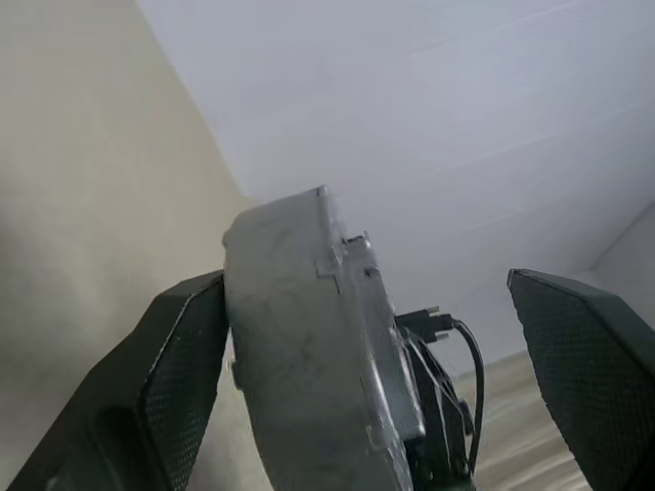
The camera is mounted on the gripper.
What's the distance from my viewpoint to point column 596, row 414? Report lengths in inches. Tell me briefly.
Looking through the camera, point column 596, row 414 is about 2.7 in away.

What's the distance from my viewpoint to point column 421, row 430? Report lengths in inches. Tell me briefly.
Looking through the camera, point column 421, row 430 is about 3.2 in away.

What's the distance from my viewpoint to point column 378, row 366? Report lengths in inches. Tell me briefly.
Looking through the camera, point column 378, row 366 is about 3.1 in away.

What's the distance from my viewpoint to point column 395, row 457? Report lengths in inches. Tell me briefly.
Looking through the camera, point column 395, row 457 is about 2.9 in away.

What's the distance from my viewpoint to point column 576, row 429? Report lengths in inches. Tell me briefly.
Looking through the camera, point column 576, row 429 is about 2.9 in away.

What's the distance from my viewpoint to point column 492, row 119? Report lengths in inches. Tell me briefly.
Looking through the camera, point column 492, row 119 is about 33.3 in away.

